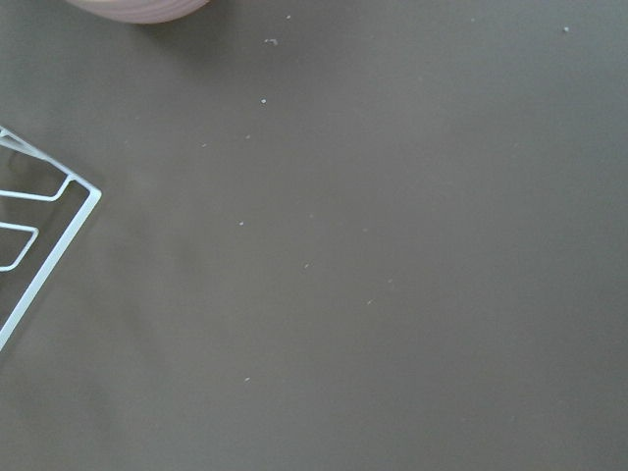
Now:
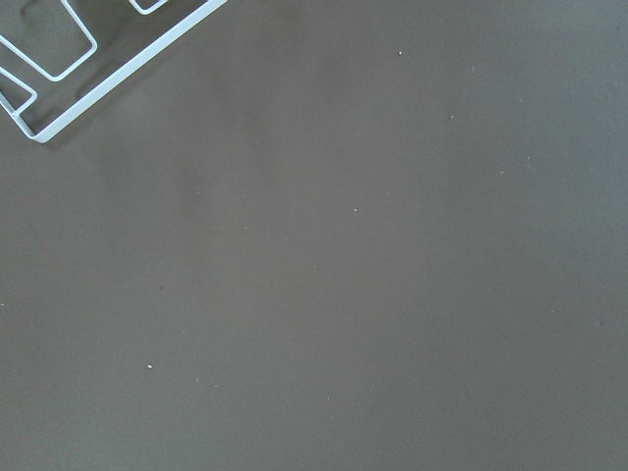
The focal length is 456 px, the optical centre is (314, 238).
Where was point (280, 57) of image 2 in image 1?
[138, 262]
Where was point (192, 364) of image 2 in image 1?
out of view
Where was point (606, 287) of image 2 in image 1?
[506, 380]
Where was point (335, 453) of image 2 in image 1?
out of view
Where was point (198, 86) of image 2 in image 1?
[77, 312]
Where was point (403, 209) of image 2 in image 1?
[288, 365]
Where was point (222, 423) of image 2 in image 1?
out of view
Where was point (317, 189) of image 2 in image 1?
[205, 372]
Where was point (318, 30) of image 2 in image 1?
[164, 227]
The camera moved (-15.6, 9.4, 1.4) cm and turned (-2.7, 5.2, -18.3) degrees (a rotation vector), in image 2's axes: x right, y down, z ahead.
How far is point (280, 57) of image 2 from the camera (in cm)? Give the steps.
Match in image 1: (138, 262)
Lens distortion: small
Corrected for the turn = (138, 262) rotated by (2.7, -5.2, 18.3) degrees = (94, 176)
Shift in x = 94 - 280 = -186 px
Pixels from centre = 94 - 314 = -220 px
Depth = (focal length × move right - pixels from centre × move ahead) / shift = (456 × (-15.6) - (-220) × 1.4) / (-186) = (-7113.6 - (-308)) / (-186) = -6805.6 / (-186) = 36.6 cm
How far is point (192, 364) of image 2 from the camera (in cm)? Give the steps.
Match in image 1: out of view, so can't triangulate
Depth by eye ≈ 35.5 cm
